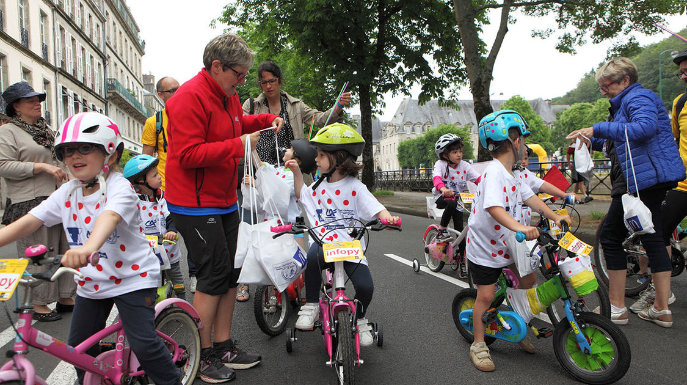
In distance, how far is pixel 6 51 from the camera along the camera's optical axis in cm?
2220

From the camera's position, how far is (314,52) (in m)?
16.6

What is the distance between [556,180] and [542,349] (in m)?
1.53

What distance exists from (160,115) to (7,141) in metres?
1.34

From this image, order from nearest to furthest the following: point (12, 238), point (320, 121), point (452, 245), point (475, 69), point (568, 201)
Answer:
point (12, 238) < point (568, 201) < point (320, 121) < point (452, 245) < point (475, 69)

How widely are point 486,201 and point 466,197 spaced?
2.45 meters

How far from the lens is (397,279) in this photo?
6113mm

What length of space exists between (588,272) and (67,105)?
1320 inches

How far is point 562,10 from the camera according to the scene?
13.4 metres

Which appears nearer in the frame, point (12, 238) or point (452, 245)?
point (12, 238)

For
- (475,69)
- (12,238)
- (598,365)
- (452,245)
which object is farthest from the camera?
(475,69)

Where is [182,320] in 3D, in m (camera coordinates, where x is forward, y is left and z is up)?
(3.03, 0.99, -0.78)

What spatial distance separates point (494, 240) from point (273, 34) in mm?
16592

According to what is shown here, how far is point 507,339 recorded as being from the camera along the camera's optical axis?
3.47 m

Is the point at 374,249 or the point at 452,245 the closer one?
the point at 452,245

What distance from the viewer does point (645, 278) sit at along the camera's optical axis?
4.83m

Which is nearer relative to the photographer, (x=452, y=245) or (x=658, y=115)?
(x=658, y=115)

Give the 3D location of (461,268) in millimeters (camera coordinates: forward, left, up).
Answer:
(5980, -1427, -916)

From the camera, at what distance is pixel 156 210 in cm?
468

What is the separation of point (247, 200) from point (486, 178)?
1855 mm

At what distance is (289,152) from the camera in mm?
3674

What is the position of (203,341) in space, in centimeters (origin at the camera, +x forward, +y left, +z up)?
(324, 91, -98)

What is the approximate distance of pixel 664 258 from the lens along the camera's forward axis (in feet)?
13.3
